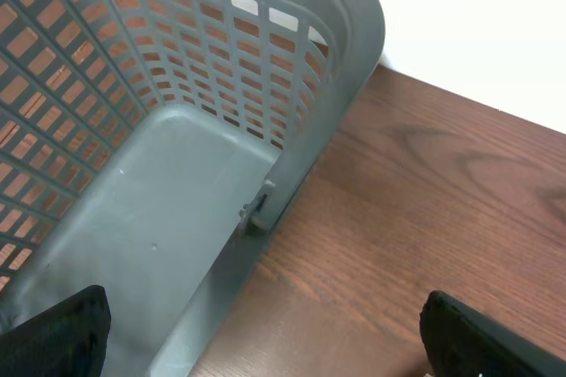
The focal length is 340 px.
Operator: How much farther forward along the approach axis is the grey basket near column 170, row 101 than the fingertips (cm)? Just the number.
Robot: 38.9
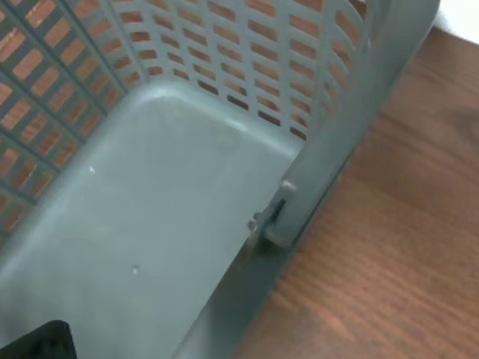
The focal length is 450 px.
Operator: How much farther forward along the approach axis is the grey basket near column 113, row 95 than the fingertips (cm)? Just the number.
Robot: 36.9
